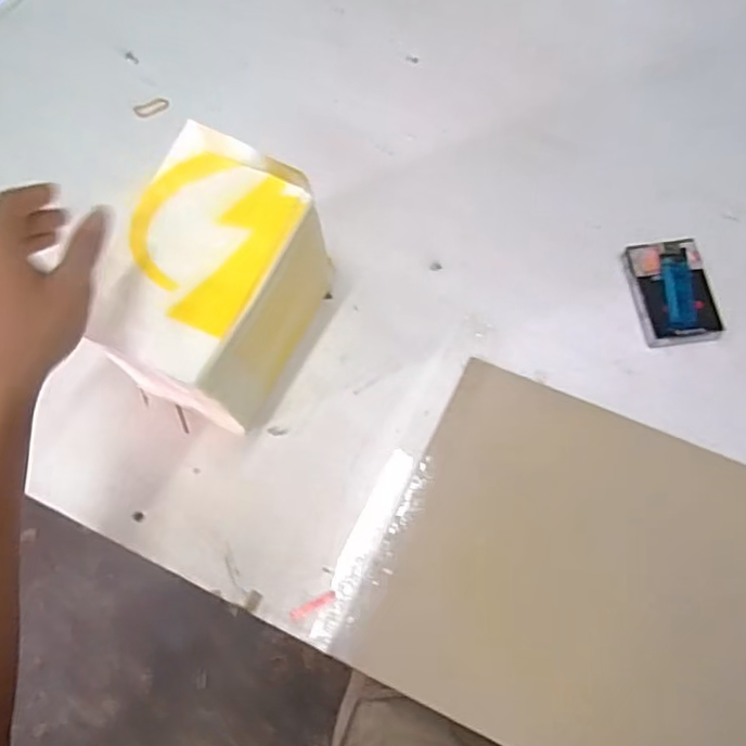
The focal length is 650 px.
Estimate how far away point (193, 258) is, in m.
0.49
